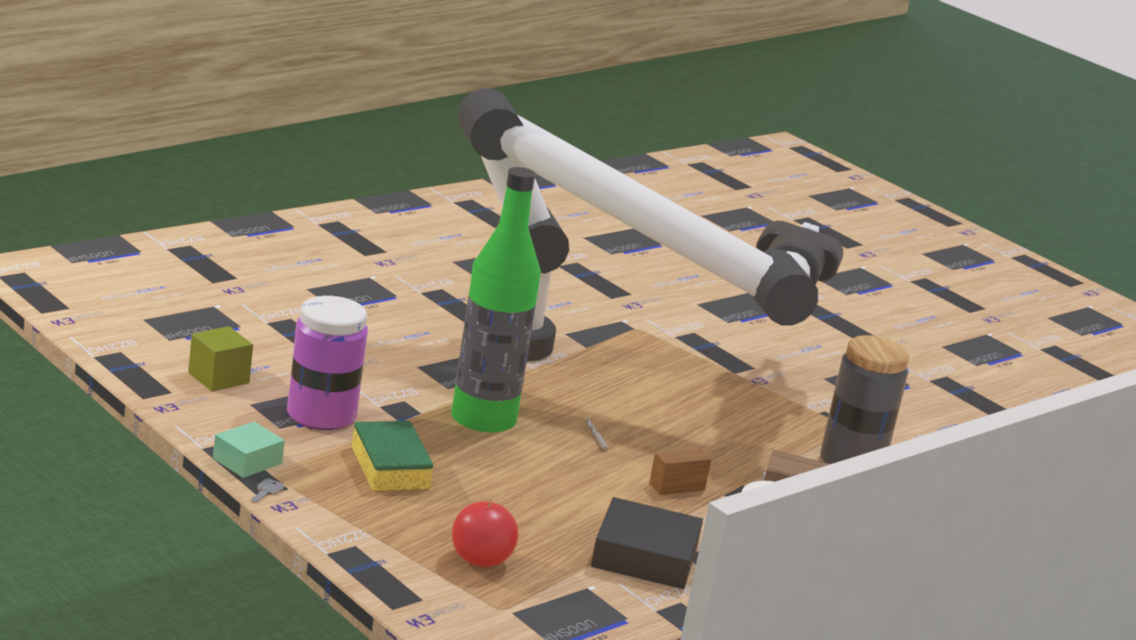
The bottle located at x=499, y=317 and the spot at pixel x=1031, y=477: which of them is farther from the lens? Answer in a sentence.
For the bottle located at x=499, y=317 versus the spot at pixel x=1031, y=477, the deeper object is the bottle located at x=499, y=317.
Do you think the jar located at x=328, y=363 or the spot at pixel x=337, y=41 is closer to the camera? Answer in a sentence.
Checking the jar located at x=328, y=363 against the spot at pixel x=337, y=41, the one with less depth is the jar located at x=328, y=363.
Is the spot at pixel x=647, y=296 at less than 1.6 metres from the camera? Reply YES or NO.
NO
